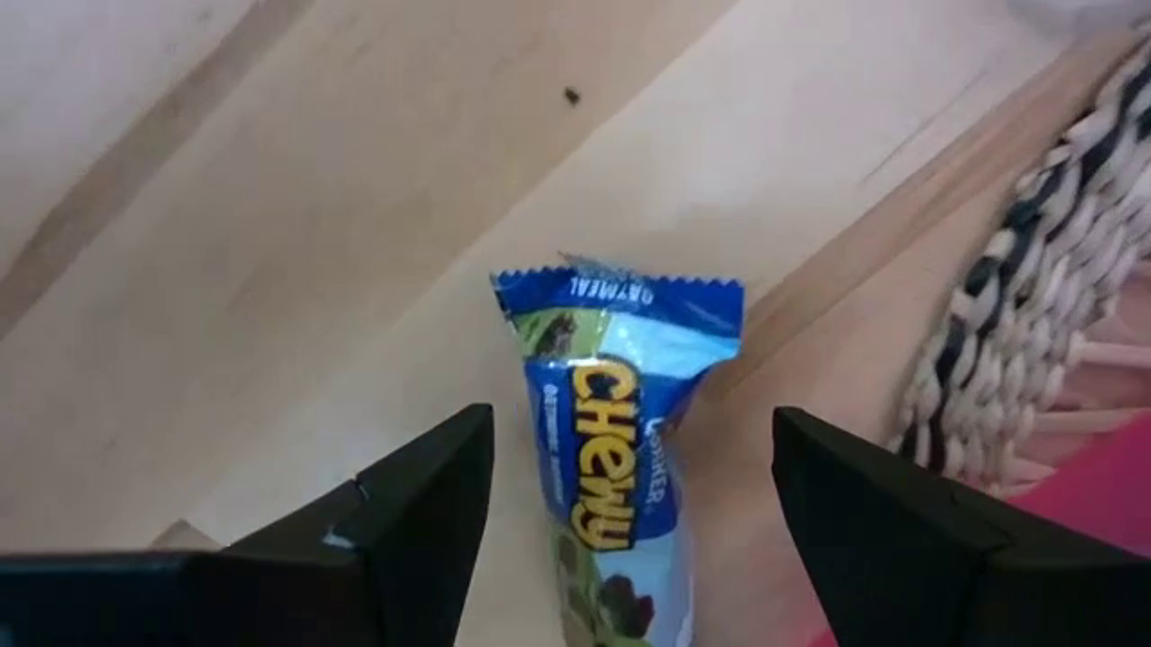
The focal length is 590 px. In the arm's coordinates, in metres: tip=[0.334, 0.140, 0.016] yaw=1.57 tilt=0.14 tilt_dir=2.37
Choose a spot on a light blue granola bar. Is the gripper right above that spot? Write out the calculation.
Light blue granola bar: at (617, 462)
Where the gripper would land: (634, 430)
Error right in the picture: about -0.006 m
Error up in the picture: about 0.003 m
Picture right, in the arm's axes = (cos(yaw), sin(yaw)) = (cos(1.57), sin(1.57)) = (0.001, 1.000)
Picture up, in the arm's axes = (-sin(yaw), cos(yaw)) = (-1.000, 0.001)
Move = error right * picture right + error up * picture up = -0.006 * (0.001, 1.000) + 0.003 * (-1.000, 0.001) = (-0.003, -0.006) m
New position = tip + move = (0.334, 0.140) + (-0.003, -0.006) = (0.331, 0.134) m
Length of the move = sqrt((-0.003)^2 + (-0.006)^2) = 0.007 m
Lined up (within 0.02 m)? 0.007 < 0.02, so yes
